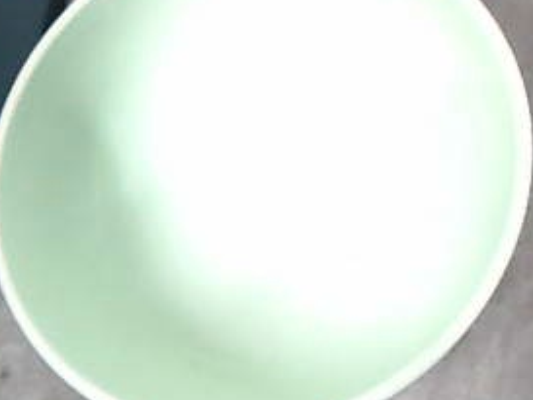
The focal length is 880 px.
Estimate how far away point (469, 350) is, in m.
0.250
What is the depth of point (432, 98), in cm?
25.2
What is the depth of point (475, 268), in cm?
21.3
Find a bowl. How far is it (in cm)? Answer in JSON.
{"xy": [260, 159], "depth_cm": 27.7}
